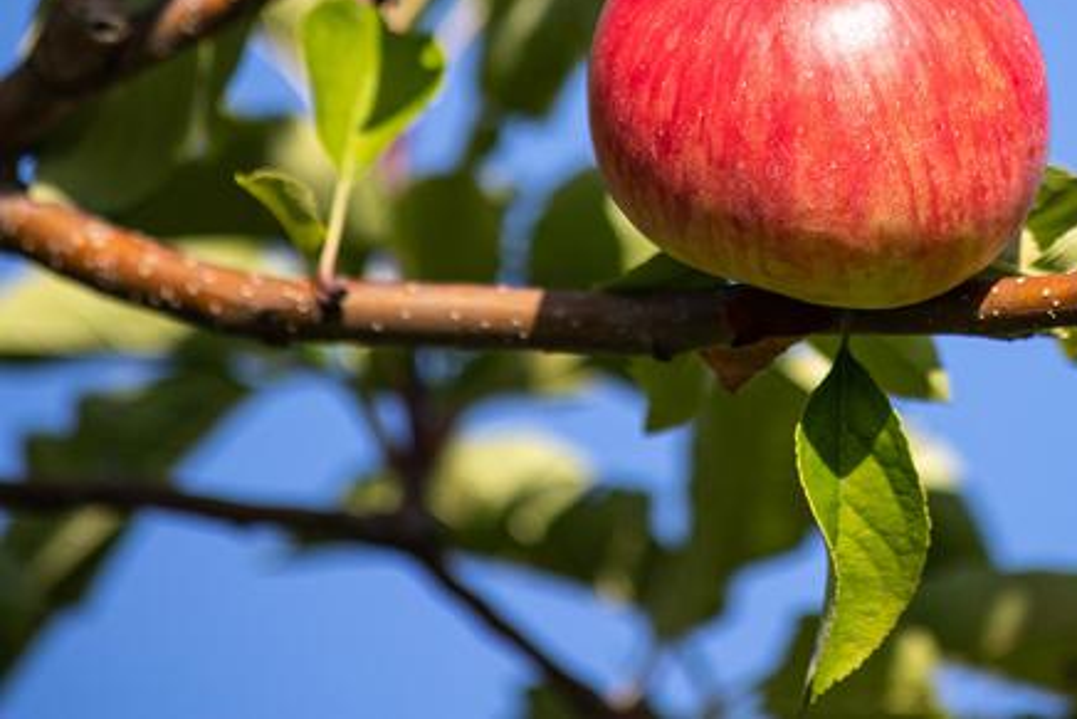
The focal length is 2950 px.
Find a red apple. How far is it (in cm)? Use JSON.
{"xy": [821, 95], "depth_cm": 46.7}
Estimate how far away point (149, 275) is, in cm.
54.8
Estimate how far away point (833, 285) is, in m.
0.480
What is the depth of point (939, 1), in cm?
47.8
